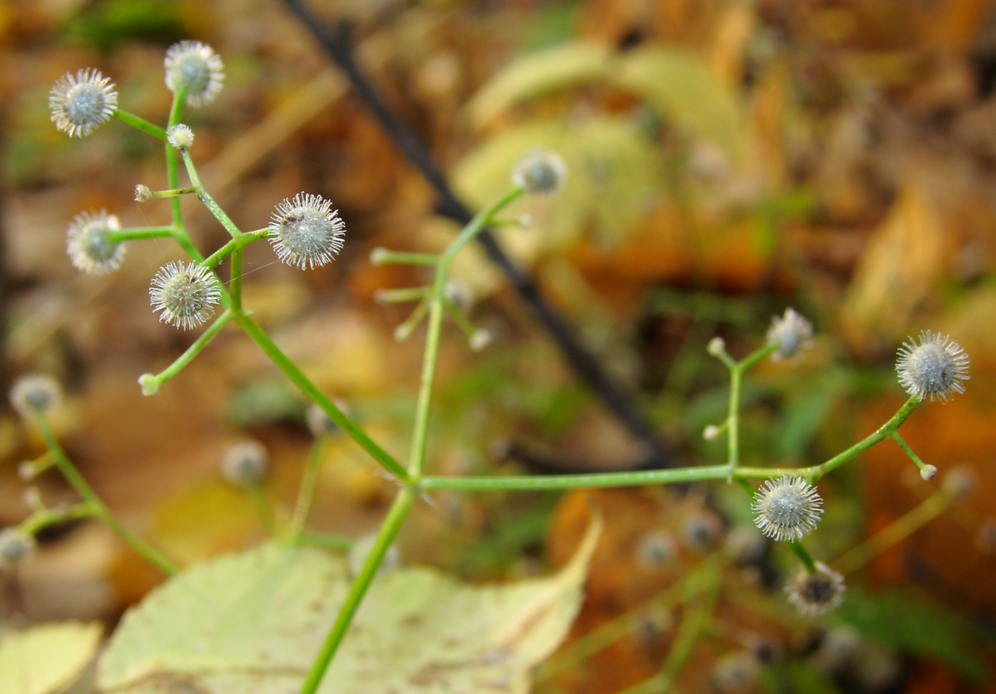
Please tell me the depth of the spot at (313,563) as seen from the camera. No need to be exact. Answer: 7cm.
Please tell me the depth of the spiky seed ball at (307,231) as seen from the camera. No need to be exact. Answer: 6cm.
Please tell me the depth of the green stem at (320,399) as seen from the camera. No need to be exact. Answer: 6cm.
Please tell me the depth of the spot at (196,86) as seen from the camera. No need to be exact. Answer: 6cm.
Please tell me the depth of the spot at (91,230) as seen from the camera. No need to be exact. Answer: 6cm.
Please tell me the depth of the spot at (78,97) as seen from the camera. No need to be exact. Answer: 6cm.
